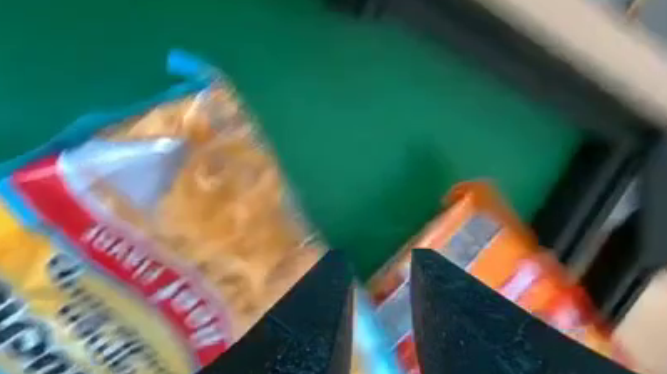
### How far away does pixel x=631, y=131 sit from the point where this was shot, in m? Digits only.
0.219

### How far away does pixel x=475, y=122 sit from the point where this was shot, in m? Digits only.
0.211

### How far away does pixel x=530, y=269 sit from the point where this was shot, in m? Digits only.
0.203

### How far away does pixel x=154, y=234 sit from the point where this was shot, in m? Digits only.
0.150

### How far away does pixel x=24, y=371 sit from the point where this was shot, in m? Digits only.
0.163

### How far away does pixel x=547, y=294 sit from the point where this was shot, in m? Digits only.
0.204

